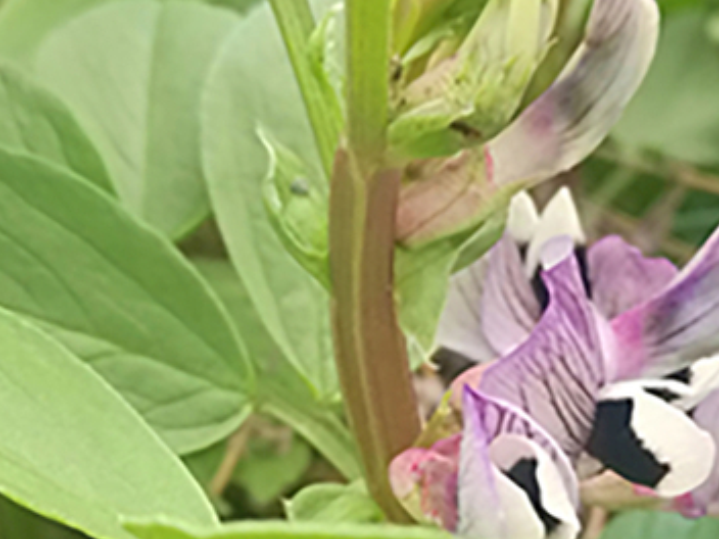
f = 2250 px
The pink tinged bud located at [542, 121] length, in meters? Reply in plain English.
Taking its longest dimension, the pink tinged bud located at [542, 121] measures about 0.029 meters.

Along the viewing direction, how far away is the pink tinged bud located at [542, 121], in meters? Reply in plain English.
The z-distance from the camera to the pink tinged bud located at [542, 121] is 0.193 meters.

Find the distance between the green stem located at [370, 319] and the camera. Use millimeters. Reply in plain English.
The range from the camera to the green stem located at [370, 319] is 189 millimeters.

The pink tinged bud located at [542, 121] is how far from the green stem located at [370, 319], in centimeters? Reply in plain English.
The vector from the green stem located at [370, 319] to the pink tinged bud located at [542, 121] has a length of 2.3 centimeters.

